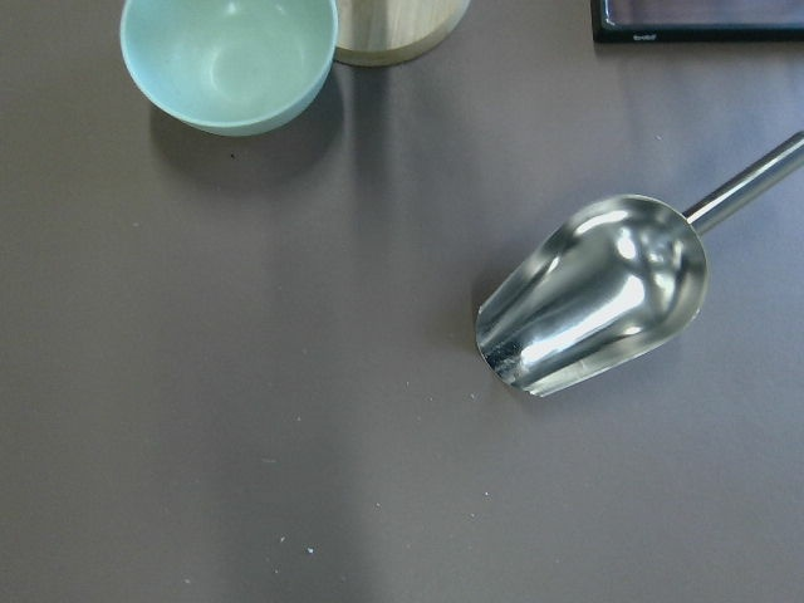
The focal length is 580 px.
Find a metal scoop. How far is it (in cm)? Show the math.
Position in the image: (616, 283)
Edges: (619, 196), (684, 327)
Size in the image = sqrt((684 - 619)^2 + (327 - 196)^2) = 146 px
Real size: about 9.0 cm
Distance from the camera = focal length * real size / size in the image = 580 * 9.0 / 146 = 35.8 cm
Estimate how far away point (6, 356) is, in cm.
38.5
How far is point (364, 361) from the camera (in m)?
0.388
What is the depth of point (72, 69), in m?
0.415
